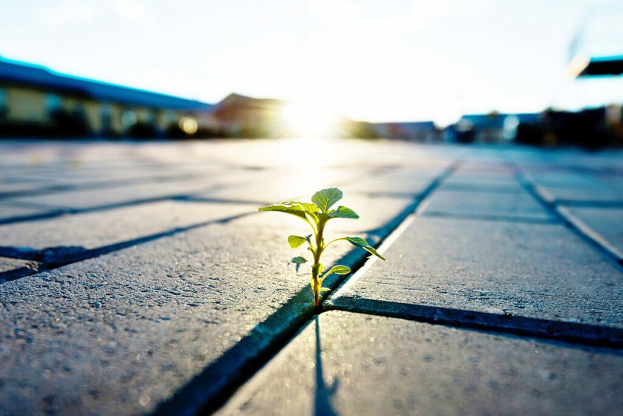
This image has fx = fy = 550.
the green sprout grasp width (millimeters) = 35
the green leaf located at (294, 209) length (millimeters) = 22
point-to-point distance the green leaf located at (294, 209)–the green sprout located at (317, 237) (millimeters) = 17
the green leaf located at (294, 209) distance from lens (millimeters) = 194
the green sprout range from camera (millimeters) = 204
